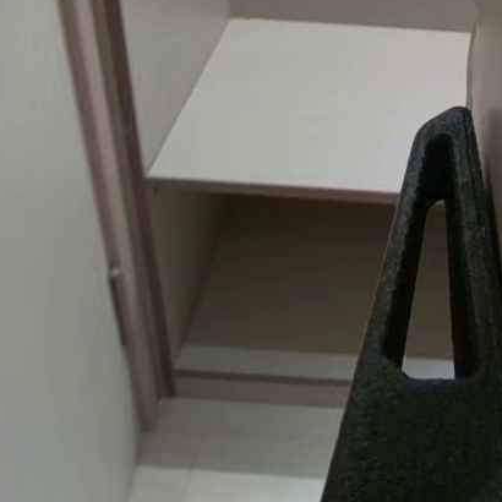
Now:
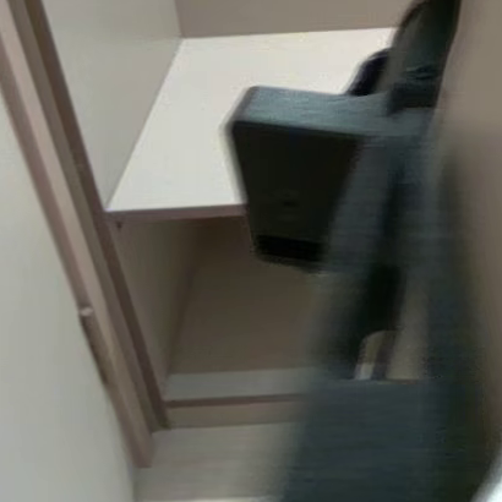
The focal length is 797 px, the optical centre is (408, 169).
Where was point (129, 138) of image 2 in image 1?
[173, 109]
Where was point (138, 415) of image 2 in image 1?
[150, 381]
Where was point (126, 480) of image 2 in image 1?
[131, 443]
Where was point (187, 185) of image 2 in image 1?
[222, 160]
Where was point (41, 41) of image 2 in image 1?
[108, 4]
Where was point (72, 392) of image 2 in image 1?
[93, 349]
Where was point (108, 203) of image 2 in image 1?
[148, 169]
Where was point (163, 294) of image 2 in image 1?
[186, 265]
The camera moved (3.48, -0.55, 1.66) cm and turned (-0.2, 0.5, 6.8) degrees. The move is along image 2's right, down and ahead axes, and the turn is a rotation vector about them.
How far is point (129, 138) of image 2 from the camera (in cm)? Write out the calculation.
Same point in image 1: (173, 109)
Lens distortion: small
With the camera's turn undone = (173, 109) rotated by (0.2, -0.5, -6.8) degrees = (160, 135)
Disparity in x = 160 - 129 = 31 px
Pixels from centre = 160 - 408 = -248 px
Depth = (focal length * move right - pixels from centre * move ahead) / disparity = (797 * 3.48 - (-248) * 1.66) / 31 = (2773.56 - (-411.68)) / 31 = 3185.24 / 31 = 102.7 cm
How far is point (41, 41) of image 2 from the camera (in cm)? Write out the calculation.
Same point in image 1: (108, 4)
Lens distortion: small
With the camera's turn undone = (108, 4) rotated by (0.2, -0.5, -6.8) degrees = (82, 38)
Disparity in x = 82 - 41 = 41 px
Pixels from centre = 82 - 408 = -326 px
Depth = (focal length * move right - pixels from centre * move ahead) / disparity = (797 * 3.48 - (-326) * 1.66) / 41 = (2773.56 - (-541.16)) / 41 = 3314.72 / 41 = 80.8 cm
